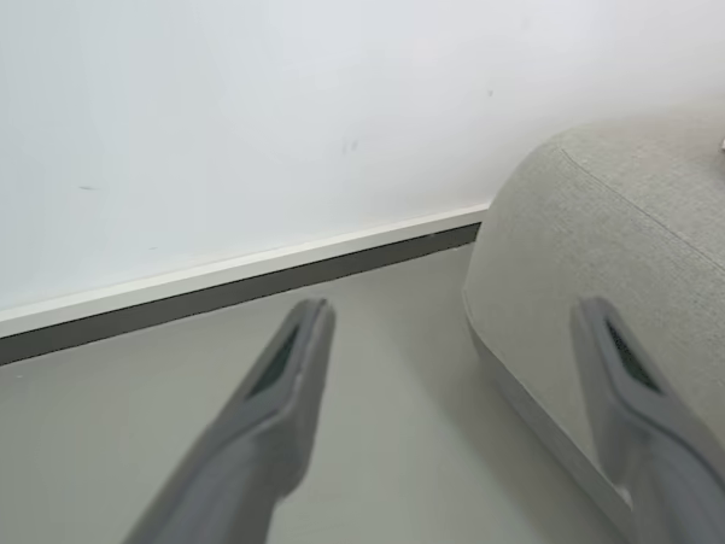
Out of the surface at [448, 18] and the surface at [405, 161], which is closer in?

the surface at [448, 18]

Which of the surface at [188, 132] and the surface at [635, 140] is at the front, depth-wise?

the surface at [635, 140]

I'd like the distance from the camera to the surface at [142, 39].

54.6 centimeters

